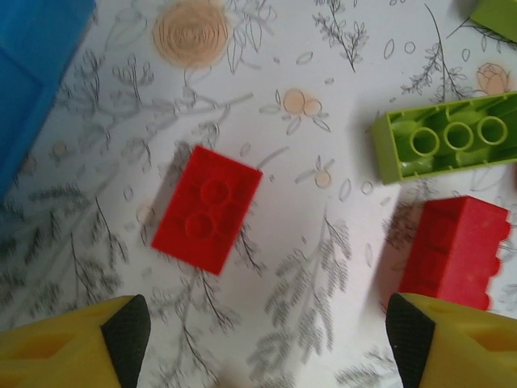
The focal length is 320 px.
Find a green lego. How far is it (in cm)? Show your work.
Position in the image: (462, 135)
Endpoints: (442, 103), (454, 171)
Apparent size = √((454 − 442)² + (171 − 103)²) = 69 px
Physical size ≈ 3.1 cm
Distance from the camera = focal length × physical size ÷ apparent size = 320 × 3.1 ÷ 69 = 14.4 cm
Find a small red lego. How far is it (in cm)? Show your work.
Position in the image: (202, 222)
Endpoints: (184, 260), (229, 159)
Apparent size = √((229 − 184)² + (260 − 159)²) = 111 px
Physical size ≈ 4.7 cm
Distance from the camera = focal length × physical size ÷ apparent size = 320 × 4.7 ÷ 111 = 13.5 cm
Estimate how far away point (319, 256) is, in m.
0.155
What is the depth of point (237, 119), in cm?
16.0
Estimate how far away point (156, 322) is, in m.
0.150
